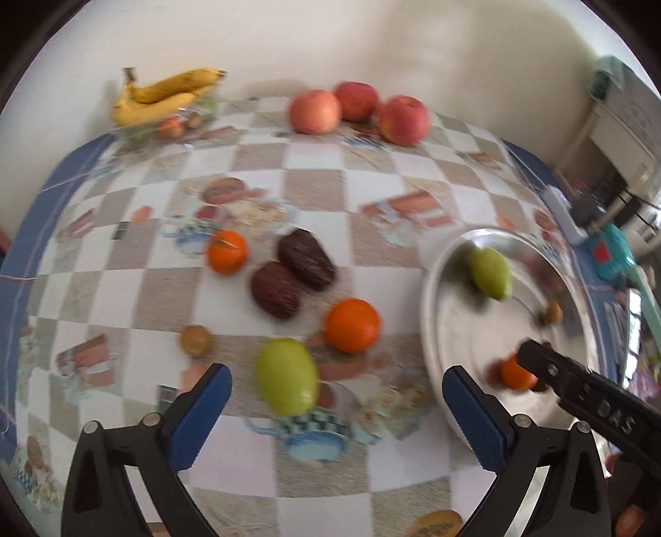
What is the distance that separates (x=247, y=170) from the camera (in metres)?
0.256

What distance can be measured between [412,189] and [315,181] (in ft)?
0.361

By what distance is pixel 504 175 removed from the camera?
33.6 centimetres

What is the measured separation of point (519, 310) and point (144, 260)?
393mm

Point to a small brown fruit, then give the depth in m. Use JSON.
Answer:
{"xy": [195, 340], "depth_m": 0.158}

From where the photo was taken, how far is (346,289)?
210 millimetres

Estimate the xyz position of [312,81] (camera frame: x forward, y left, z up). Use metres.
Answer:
(0.351, 0.040, 0.385)

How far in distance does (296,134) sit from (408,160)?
15.8cm

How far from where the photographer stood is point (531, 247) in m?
0.222

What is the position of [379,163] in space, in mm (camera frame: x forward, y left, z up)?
(281, -55, 155)

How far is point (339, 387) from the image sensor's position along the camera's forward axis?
0.175m

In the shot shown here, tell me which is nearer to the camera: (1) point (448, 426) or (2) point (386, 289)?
(1) point (448, 426)

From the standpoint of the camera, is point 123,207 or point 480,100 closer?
point 123,207

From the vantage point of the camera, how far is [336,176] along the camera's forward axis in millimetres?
261

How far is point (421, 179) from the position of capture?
0.274m

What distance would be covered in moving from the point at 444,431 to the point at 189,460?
179 millimetres

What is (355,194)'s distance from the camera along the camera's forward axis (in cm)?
25.3

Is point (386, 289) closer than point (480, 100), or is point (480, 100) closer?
point (386, 289)
